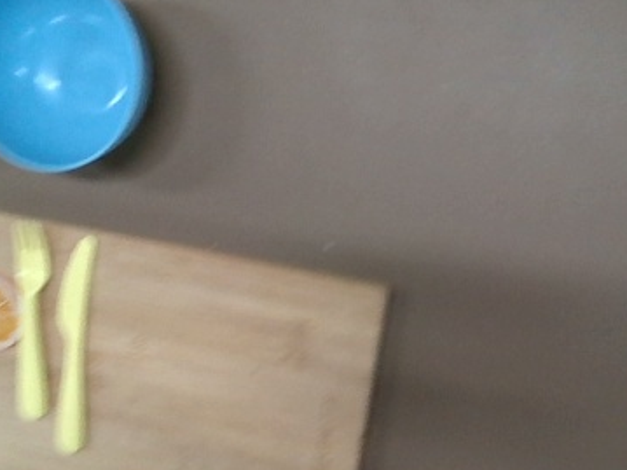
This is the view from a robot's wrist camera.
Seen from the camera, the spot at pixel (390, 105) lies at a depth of 47.2cm.
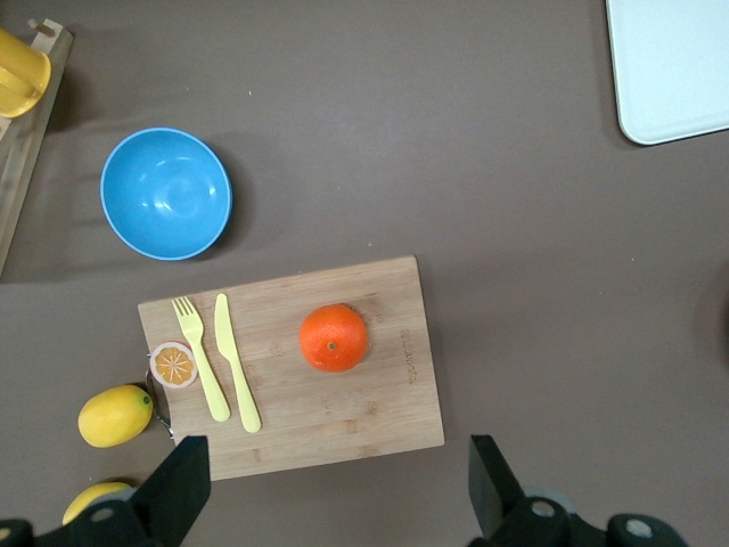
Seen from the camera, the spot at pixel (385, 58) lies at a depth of 48.3cm.
